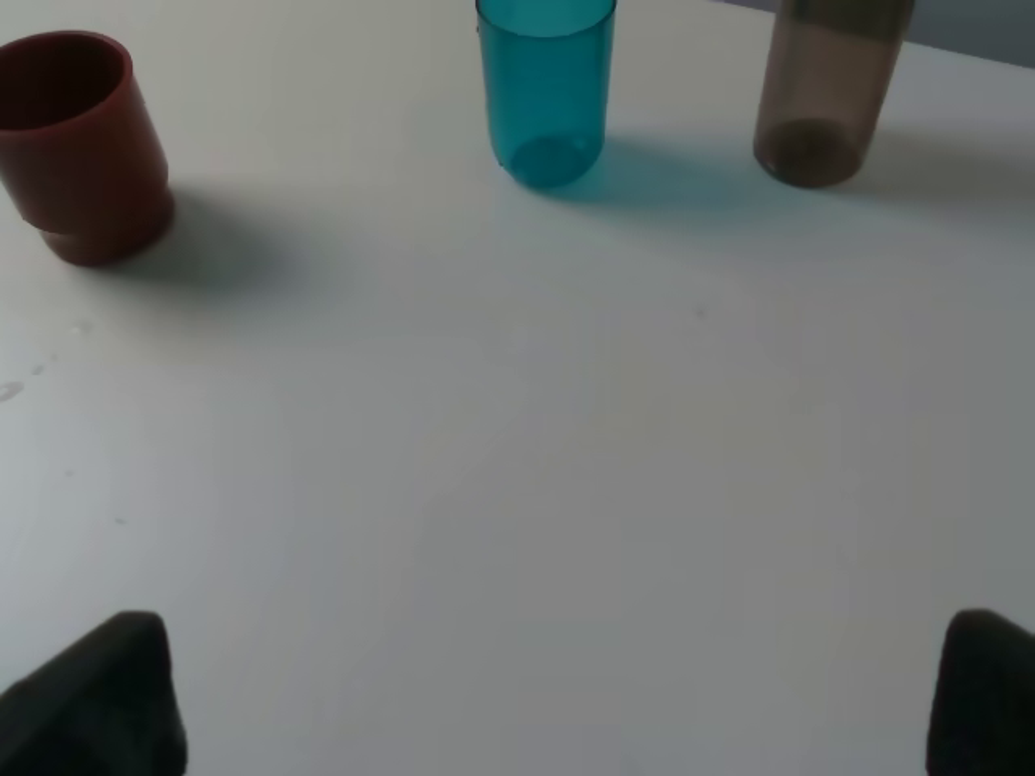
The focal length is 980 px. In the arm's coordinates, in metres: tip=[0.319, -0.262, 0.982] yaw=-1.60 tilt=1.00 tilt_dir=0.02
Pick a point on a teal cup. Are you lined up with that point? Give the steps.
Teal cup: pixel (547, 89)
Spot straight below the gripper: below the image
Offset right in the image ~ 0.007 m
Offset up in the image ~ 0.284 m
Image right, in the arm's axes = (cos(yaw), sin(yaw)) = (cos(-1.60), sin(-1.60)) = (-0.029, -1.000)
Image up, in the arm's axes = (-sin(yaw), cos(yaw)) = (1.000, -0.029)
Move = offset right * image right + offset up * image up = 0.007 * (-0.029, -1.000) + 0.284 * (1.000, -0.029) = (0.284, -0.015) m
New position = tip + move = (0.319, -0.262) + (0.284, -0.015) = (0.603, -0.277) m
Length of the move = sqrt(0.284**2 + (-0.015)**2) = 0.284 m
Lined up (within 0.02 m)? 0.284 >= 0.02, so no
